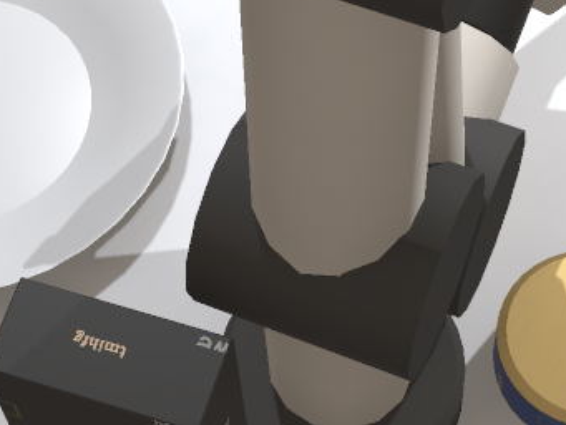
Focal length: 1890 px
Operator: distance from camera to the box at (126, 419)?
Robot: 69.0 centimeters
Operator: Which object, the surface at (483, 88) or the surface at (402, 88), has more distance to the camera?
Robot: the surface at (483, 88)
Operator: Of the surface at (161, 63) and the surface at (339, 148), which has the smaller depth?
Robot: the surface at (339, 148)
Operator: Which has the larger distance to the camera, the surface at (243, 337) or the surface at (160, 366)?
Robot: the surface at (243, 337)
